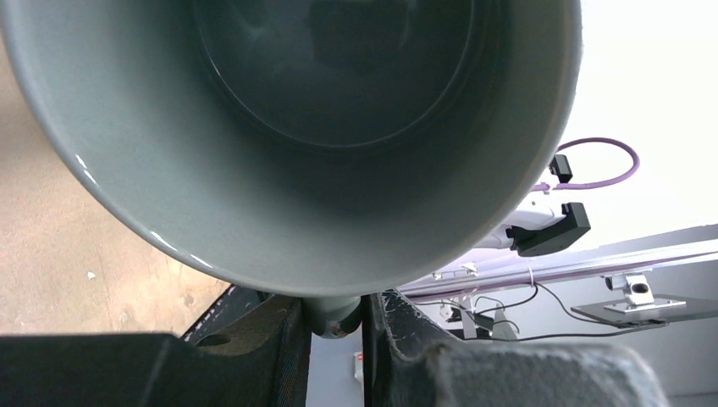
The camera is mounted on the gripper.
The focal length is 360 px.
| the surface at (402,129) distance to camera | 5 in |
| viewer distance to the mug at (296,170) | 4 in |
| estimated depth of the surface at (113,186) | 3 in |
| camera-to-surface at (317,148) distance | 5 in |
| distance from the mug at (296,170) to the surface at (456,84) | 2 in |
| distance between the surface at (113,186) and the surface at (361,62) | 3 in |
